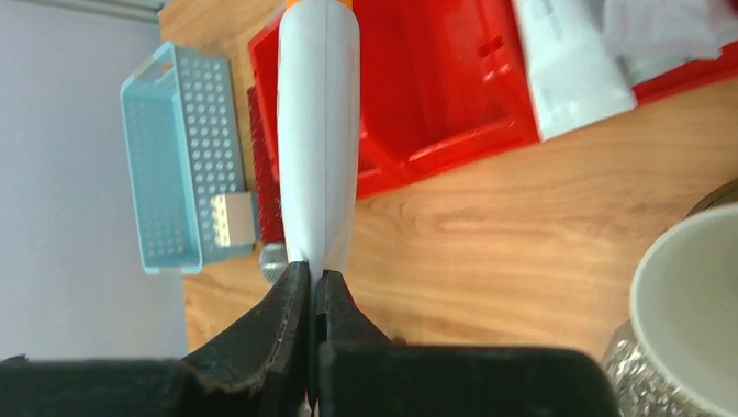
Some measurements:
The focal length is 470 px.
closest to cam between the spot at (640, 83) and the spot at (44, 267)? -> The spot at (640, 83)
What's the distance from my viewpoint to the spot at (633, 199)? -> 31.4cm
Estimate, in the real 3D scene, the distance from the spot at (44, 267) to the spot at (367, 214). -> 55.9cm
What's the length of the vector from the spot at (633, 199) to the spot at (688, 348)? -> 13.3cm
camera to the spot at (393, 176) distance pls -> 39.9cm
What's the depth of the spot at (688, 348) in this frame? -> 20.3cm
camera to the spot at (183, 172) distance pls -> 75.6cm
